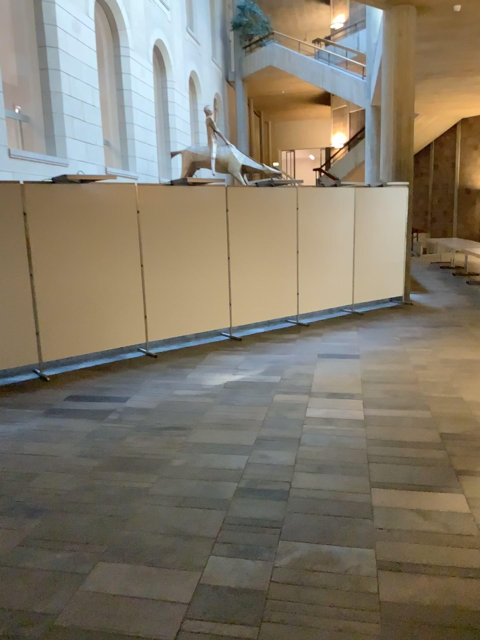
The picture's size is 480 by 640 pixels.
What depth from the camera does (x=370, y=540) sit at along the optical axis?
8.38 ft

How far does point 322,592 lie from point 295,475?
40.4 inches

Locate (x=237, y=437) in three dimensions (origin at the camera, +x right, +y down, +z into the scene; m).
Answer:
(-0.01, 0.89, 3.80)

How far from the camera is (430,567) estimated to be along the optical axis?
234 centimetres

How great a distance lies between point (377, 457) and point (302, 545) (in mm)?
1063

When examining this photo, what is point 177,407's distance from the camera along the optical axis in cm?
442

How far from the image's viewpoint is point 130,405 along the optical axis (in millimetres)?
4488

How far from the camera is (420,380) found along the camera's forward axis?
493 cm

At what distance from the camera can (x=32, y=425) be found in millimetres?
4094

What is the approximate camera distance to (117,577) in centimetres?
234

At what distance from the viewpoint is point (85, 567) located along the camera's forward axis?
2410 mm

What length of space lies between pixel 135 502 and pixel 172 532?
0.38m

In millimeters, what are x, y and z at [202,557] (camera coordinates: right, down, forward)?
(-169, 1135, 2463)

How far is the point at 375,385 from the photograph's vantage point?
4820mm

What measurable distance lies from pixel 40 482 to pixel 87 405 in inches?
52.0

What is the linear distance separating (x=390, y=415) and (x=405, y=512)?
1.39 meters

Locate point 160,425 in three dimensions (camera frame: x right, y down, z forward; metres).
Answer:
(-0.60, 0.86, 4.05)
